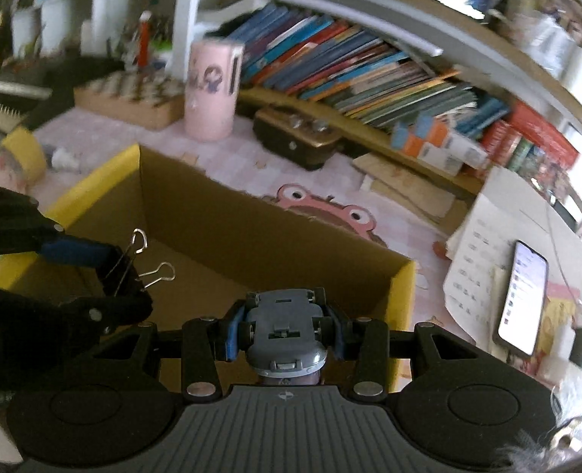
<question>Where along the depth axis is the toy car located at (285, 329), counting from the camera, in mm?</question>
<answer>About 113 mm</answer>
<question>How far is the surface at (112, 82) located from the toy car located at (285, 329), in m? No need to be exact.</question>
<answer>About 0.63 m</answer>
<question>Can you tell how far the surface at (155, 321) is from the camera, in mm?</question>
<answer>About 225 mm</answer>
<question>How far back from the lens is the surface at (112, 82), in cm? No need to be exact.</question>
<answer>About 46 cm</answer>
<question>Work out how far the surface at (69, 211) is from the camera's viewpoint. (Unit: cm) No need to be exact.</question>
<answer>About 15 cm</answer>
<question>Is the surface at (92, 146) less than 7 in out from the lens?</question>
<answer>No</answer>
